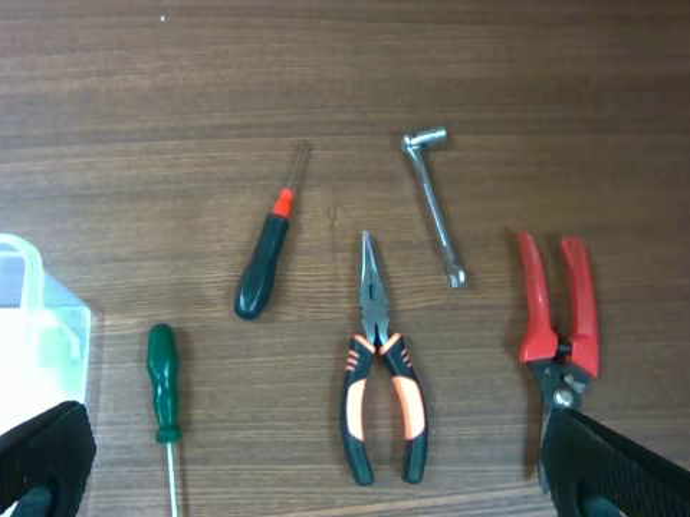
**Question:** If this photo were printed on thin paper and held up to a light, would the small metal wrench @ x=417, y=141 look to the right or left of the black-and-red screwdriver @ x=258, y=279 when seen from the front?
**Answer:** right

**Question:** If you number the objects in this photo along a horizontal line so that the red pliers @ x=561, y=359 gets a larger number than the black-and-red screwdriver @ x=258, y=279, do you start counting from the right or left?
**Answer:** left

**Question:** Which image half, left or right, should the arm drop a lid in so it is on the other side from the red pliers @ x=561, y=359?
**Answer:** left

**Question:** Is the right half of the image free of the green screwdriver @ x=163, y=343?
**Answer:** yes

**Question:** If the robot collected items in top-down order as shown in the photo, which of the red pliers @ x=561, y=359 or the small metal wrench @ x=417, y=141 would be collected earlier?
**Answer:** the small metal wrench

